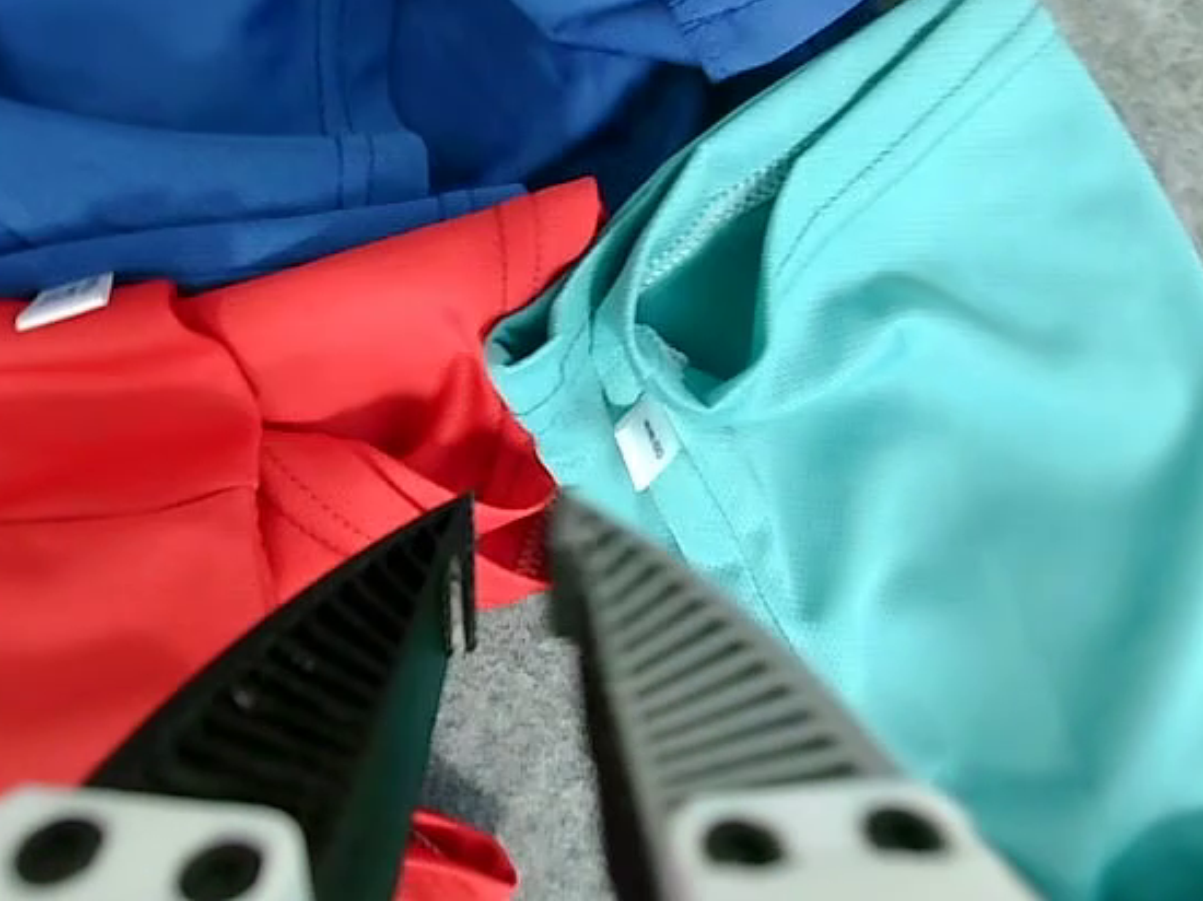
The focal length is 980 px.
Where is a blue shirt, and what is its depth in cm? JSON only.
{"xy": [189, 68], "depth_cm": 17.4}
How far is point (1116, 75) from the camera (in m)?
0.217
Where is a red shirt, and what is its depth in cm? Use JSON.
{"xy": [77, 501], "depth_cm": 15.8}
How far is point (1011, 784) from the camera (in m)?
0.219
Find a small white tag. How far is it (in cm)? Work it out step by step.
Pixel: (77, 298)
Opposite edges: (19, 315), (111, 287)
Size in the image = sqrt((111 - 19)^2 + (315 - 287)^2) = 96 px
Actual size ≈ 1.5 cm
Depth = focal length * actual size / size in the image = 980 * 1.5 / 96 = 15.3 cm
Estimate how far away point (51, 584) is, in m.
0.152
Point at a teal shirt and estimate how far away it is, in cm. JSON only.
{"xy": [913, 311], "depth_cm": 20.2}
